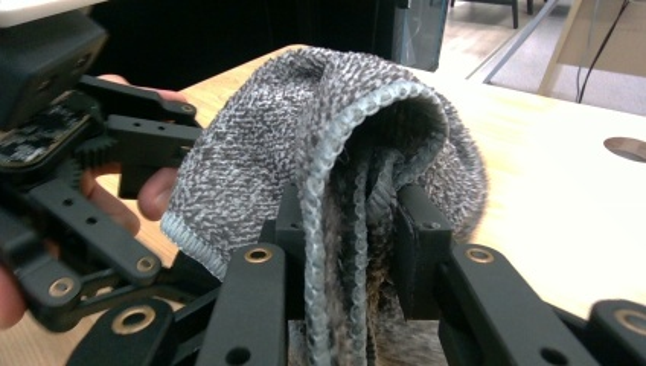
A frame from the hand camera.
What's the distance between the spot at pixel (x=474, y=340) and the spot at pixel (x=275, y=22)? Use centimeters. It comes to 143.2 centimeters.
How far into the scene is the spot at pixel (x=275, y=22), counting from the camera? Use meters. That's 1.312 meters.
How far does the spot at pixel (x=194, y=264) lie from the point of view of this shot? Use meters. Its depth is about 0.097 meters.
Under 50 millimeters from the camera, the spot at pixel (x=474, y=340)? No
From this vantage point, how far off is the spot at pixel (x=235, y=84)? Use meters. About 0.519 meters.
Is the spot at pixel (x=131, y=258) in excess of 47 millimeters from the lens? Yes
